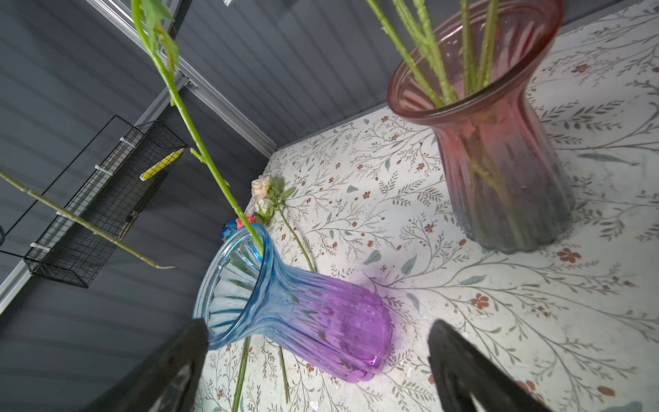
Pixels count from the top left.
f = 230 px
Determine the distance from pixel (529, 157) to pixel (248, 95). I need it in mm. Write numbers in words.
Seven hundred sixty-two millimetres
What's the z-distance of pixel (169, 159) from the camera? I need it in mm. Write numbers in words.
Five hundred seventy-five millimetres
Length of the straight line joining pixel (169, 159) and pixel (308, 193)? I need it in mm. Write numbers in words.
Three hundred fifty-three millimetres
From the camera, how far is pixel (529, 157)? I need it in mm. Write numbers in words.
One hundred seventy-eight millimetres
Please report how much more distance separates the camera from pixel (246, 87) than from pixel (308, 193). I need it in mm. Write numbers in words.
One hundred forty-one millimetres
the depth at pixel (83, 319)? I need it in mm. Write numbers in words.
Five hundred sixty-two millimetres
Roughly how much farther back than pixel (535, 339) is pixel (248, 95)? I need it in mm. Write numbers in words.
Five hundred forty-eight millimetres
